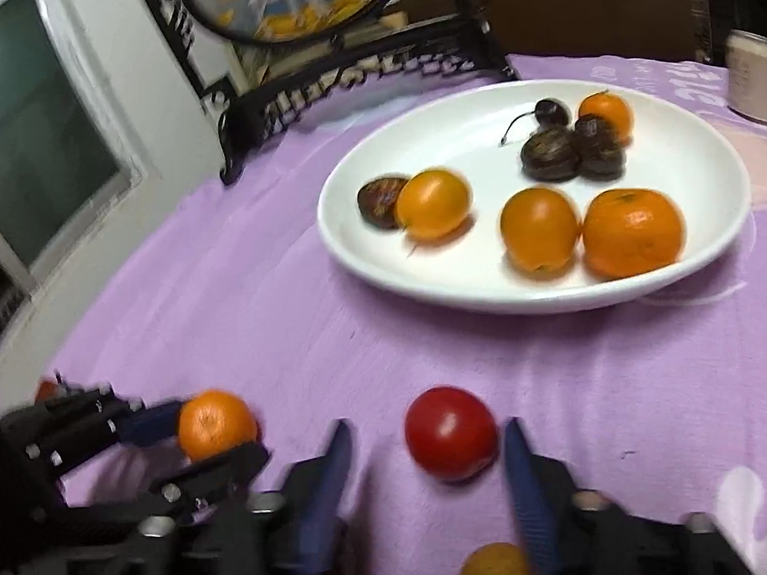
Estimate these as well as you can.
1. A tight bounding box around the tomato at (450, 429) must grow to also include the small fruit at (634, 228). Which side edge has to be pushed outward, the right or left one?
Right.
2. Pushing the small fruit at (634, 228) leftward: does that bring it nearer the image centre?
Yes.
